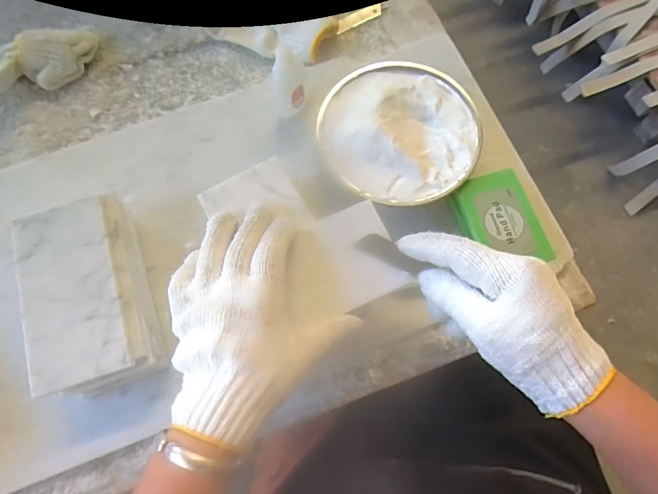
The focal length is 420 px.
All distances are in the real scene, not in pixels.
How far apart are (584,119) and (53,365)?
147.5 cm

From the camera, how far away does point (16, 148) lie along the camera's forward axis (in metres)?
0.454

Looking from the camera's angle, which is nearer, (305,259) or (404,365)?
(305,259)

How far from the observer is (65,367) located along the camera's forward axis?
1.056 feet

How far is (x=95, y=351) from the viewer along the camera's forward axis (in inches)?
12.85

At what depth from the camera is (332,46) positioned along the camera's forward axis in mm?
476

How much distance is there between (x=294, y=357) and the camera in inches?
11.36

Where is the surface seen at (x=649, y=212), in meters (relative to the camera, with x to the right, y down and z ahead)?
(0.995, -0.108, 1.305)

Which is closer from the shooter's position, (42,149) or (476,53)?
(42,149)

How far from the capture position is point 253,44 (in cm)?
47.8

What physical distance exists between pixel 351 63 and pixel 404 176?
0.568ft

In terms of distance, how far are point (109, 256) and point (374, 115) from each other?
25.9 cm

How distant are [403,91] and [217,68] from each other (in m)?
0.217

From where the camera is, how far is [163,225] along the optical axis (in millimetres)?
411

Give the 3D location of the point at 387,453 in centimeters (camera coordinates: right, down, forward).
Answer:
(6.3, 22.1, 45.2)

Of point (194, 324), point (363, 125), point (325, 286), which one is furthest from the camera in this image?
point (363, 125)

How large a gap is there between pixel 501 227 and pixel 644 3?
1.225m

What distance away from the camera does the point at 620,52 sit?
1170 mm

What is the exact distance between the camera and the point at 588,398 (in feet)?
0.820

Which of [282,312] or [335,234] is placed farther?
[335,234]

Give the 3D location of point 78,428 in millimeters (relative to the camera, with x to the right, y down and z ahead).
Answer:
(-214, 155, 361)

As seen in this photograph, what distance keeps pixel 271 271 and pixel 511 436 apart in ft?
1.019

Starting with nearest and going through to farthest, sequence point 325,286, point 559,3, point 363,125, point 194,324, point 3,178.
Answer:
1. point 194,324
2. point 325,286
3. point 363,125
4. point 3,178
5. point 559,3
